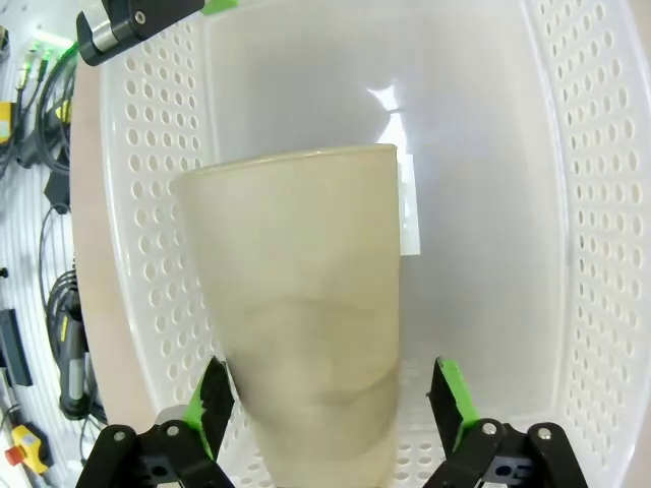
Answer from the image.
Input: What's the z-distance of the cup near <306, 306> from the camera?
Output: The cup near <306, 306> sits about 0.109 m away.
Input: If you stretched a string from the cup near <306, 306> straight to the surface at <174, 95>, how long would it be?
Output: About 0.138 m apart.
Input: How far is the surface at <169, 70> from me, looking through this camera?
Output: Maybe 0.164 m.
